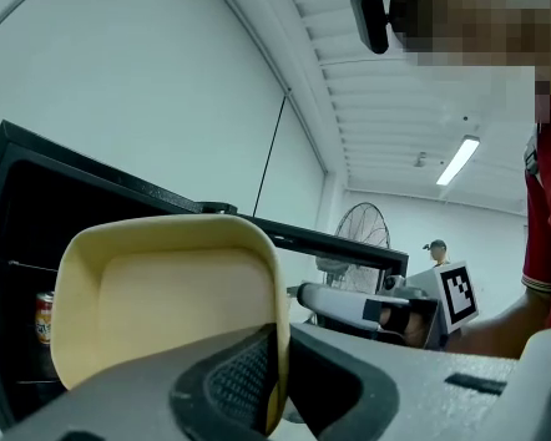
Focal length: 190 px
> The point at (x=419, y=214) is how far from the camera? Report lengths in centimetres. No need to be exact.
Roughly 339 cm
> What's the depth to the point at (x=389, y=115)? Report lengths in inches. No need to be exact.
Roughly 84 in
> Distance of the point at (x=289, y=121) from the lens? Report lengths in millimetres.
Roughly 1978 mm
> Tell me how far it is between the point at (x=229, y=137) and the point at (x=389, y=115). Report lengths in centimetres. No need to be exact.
Roughly 221 cm
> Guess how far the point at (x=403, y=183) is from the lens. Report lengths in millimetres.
Roughly 3563 mm
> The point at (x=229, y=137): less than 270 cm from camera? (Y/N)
Y
